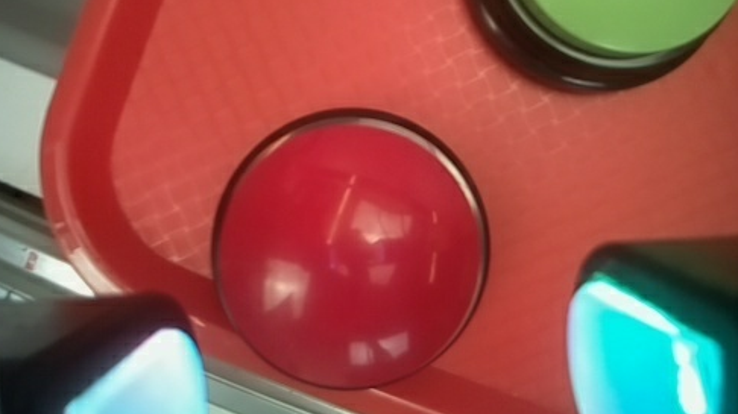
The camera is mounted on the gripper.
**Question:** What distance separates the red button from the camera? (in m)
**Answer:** Roughly 0.129 m.

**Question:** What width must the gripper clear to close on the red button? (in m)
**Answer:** Roughly 0.074 m.

